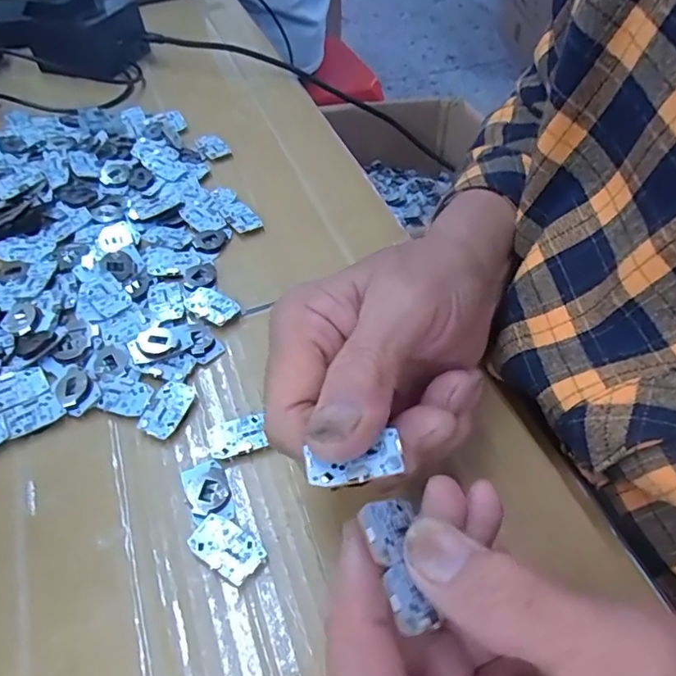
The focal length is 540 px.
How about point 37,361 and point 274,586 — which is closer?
point 274,586

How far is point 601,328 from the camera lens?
0.719 ft

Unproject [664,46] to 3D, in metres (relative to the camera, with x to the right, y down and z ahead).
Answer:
(0.121, -0.108, 0.201)

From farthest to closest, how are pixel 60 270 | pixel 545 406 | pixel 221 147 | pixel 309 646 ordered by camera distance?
pixel 221 147 → pixel 60 270 → pixel 545 406 → pixel 309 646

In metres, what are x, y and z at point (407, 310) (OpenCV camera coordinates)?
(0.023, -0.009, 0.179)

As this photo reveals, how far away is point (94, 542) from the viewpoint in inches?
8.64

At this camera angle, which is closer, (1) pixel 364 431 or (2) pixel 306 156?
(1) pixel 364 431

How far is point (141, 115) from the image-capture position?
1.357ft

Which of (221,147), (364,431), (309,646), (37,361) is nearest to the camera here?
(364,431)

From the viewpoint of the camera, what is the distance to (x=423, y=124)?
2.609 ft

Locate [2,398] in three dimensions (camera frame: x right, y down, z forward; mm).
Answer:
(-160, 29, 258)

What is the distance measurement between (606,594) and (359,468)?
0.13 meters

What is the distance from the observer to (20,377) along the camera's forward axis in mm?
266

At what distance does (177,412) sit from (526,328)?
166 millimetres

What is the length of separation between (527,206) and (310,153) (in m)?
0.20

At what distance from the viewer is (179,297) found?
301 millimetres

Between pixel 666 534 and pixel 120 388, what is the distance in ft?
0.80

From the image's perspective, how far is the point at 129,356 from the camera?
0.27 meters

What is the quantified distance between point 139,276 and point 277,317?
0.486 feet

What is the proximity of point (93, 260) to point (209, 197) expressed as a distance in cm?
8.7

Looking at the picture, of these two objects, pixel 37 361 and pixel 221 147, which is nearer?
pixel 37 361

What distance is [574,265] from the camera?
23.6 cm

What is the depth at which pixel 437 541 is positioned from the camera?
14.6 cm
